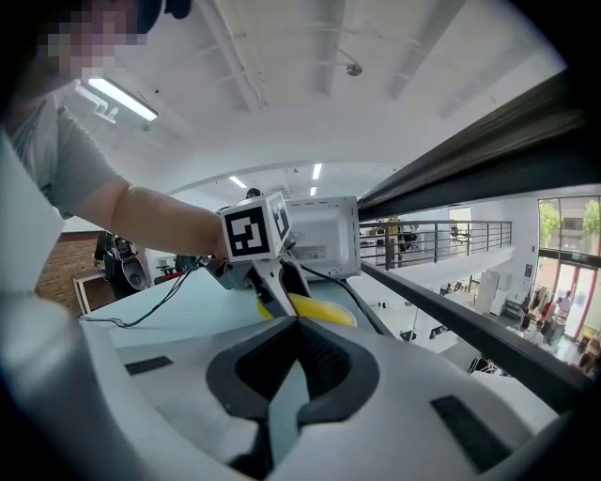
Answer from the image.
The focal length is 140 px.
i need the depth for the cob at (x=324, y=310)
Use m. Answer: Maybe 0.197 m.
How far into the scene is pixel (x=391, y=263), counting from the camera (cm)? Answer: The camera is 246.4 cm from pixel (x=391, y=263).
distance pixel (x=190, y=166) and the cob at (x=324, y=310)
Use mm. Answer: My estimate is 3261 mm.
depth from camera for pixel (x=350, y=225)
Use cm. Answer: 37.4 cm.
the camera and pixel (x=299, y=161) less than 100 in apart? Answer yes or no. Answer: Yes.
